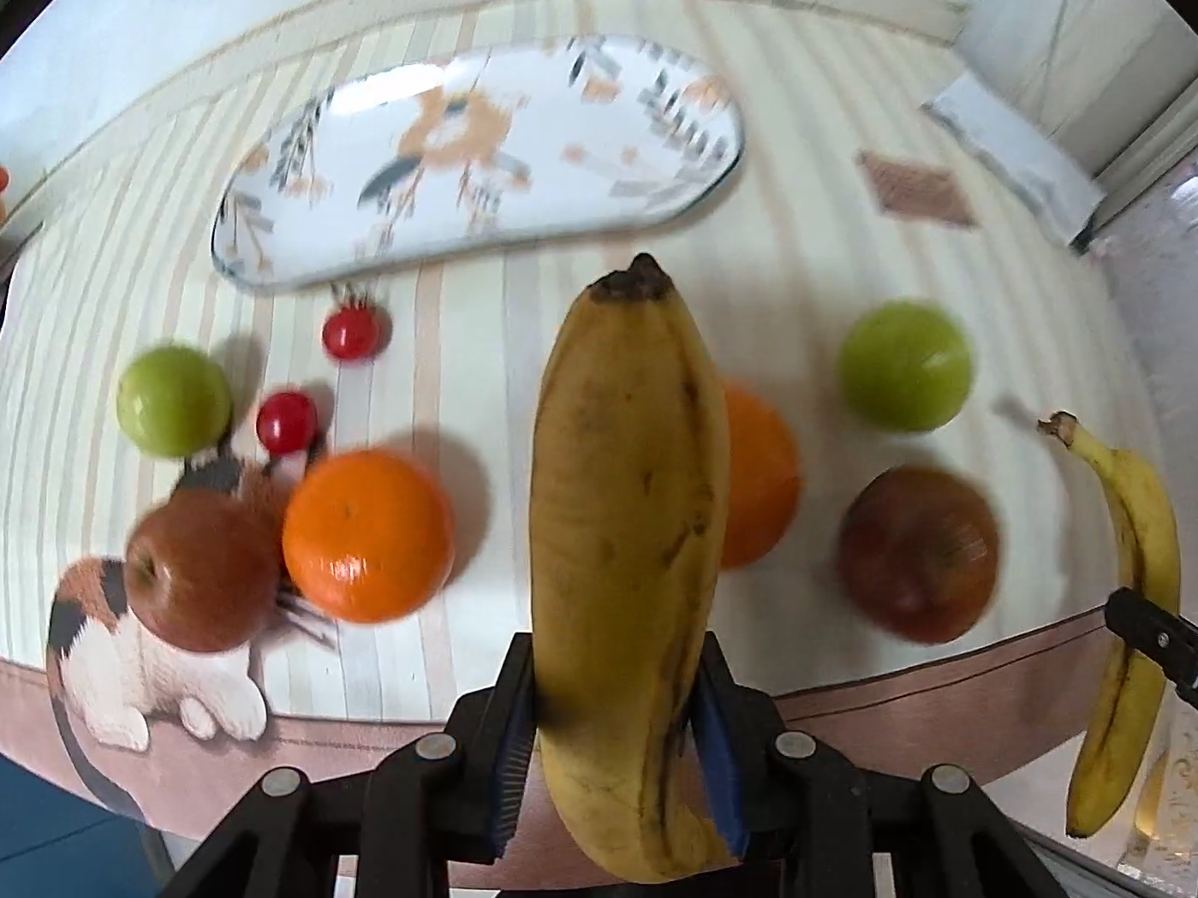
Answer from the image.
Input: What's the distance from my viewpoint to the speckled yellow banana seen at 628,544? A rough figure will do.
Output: 8 cm or so.
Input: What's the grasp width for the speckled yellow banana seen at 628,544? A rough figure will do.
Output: The speckled yellow banana seen at 628,544: about 3 cm.
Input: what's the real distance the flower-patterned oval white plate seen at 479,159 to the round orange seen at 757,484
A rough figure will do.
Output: approx 21 cm
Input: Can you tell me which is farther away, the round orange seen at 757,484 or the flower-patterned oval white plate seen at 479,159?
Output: That's the flower-patterned oval white plate.
